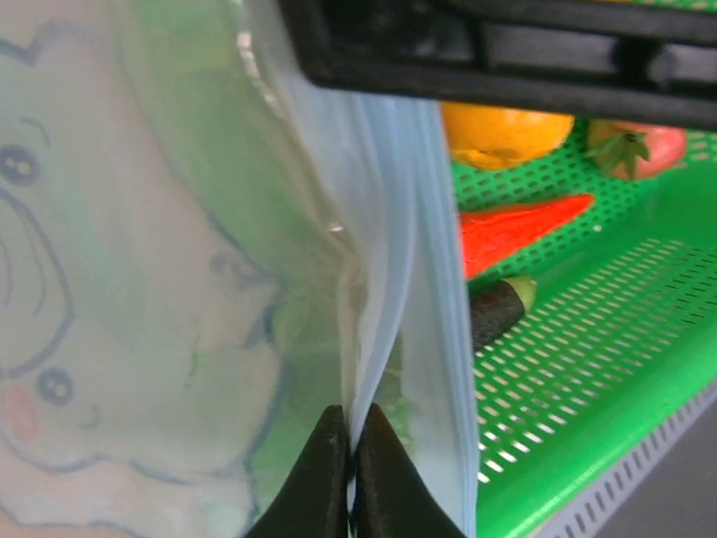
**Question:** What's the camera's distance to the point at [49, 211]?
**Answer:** 182 mm.

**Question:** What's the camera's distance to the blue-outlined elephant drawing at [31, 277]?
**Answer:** 181 mm.

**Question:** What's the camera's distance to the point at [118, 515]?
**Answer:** 193 mm.

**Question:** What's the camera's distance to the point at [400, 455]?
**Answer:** 73 mm.

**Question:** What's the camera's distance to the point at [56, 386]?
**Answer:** 185 mm.

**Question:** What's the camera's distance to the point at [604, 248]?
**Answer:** 313 mm.

